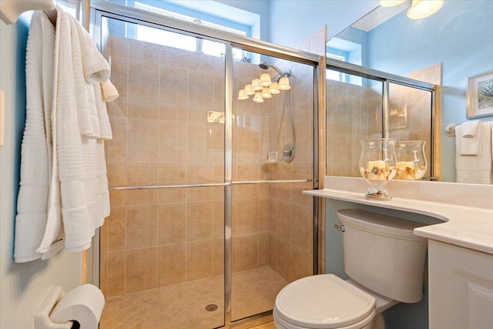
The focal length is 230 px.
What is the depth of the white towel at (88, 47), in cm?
66.4
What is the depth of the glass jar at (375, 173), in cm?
120.9
